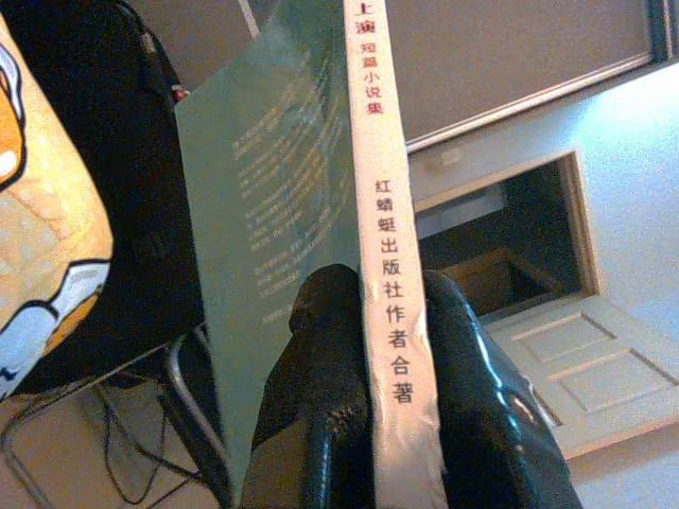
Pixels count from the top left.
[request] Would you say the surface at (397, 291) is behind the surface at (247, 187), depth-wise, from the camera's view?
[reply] no
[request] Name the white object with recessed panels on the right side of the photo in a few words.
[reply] A white panelled door
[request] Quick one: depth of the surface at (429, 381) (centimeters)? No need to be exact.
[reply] 6
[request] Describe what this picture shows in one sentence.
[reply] A black gripper holds a book with a green cover and Chinese characters on its pale spine, in a room with a white door and a yellow patterned fabric item at the left.
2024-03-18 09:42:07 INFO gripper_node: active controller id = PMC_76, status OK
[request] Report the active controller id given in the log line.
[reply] The active controller id is PMC_76.
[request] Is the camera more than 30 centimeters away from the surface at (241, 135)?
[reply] no
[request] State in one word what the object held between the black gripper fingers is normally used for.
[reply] Reading
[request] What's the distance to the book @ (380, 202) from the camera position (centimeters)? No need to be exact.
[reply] 7
